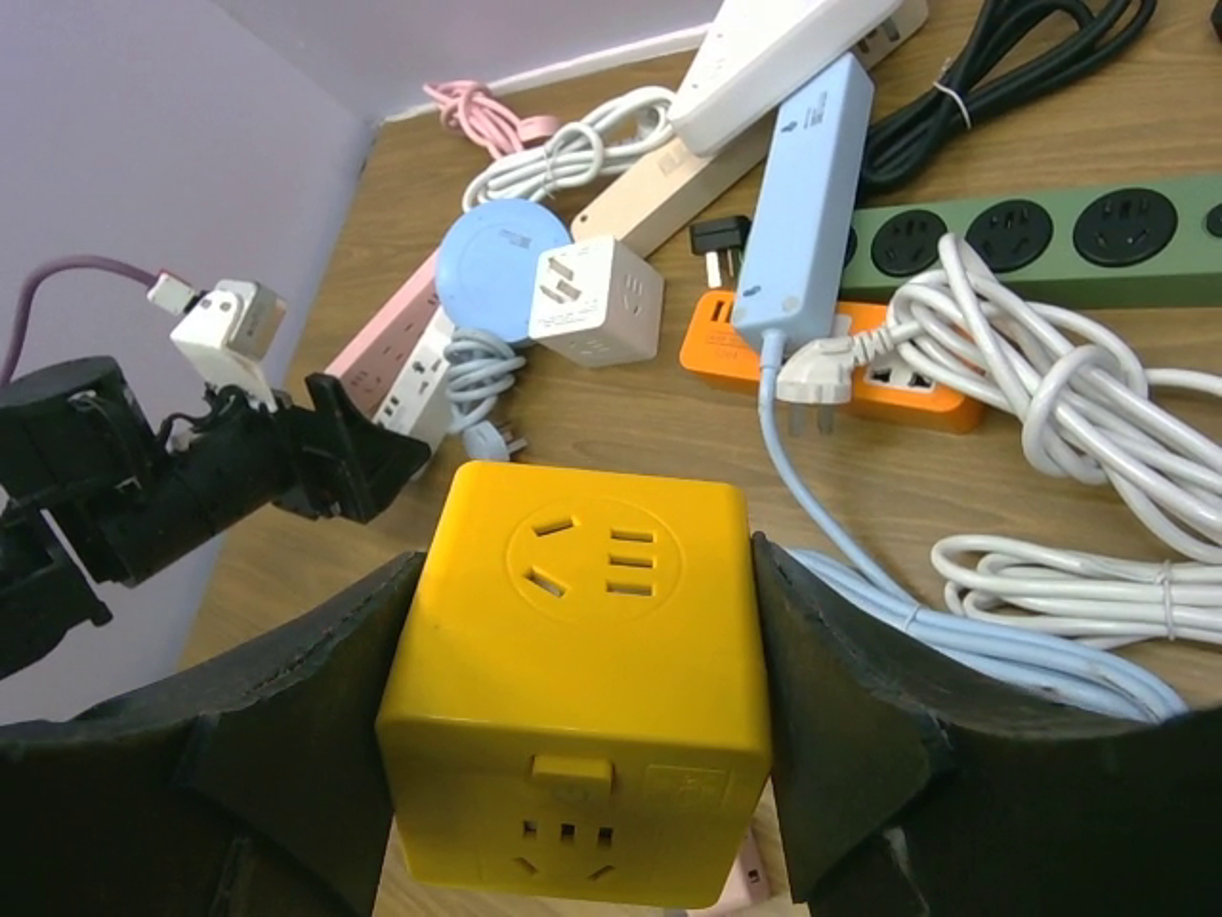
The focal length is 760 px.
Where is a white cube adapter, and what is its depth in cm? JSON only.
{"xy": [592, 300], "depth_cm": 44.2}
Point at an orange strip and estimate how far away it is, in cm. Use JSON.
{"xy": [884, 402], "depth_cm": 35.3}
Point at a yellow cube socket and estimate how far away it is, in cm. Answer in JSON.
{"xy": [585, 631], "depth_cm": 12.0}
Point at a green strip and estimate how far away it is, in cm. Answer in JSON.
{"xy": [1032, 234], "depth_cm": 33.4}
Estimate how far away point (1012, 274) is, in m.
0.337
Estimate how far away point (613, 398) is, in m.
0.491
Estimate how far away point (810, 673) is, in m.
0.099
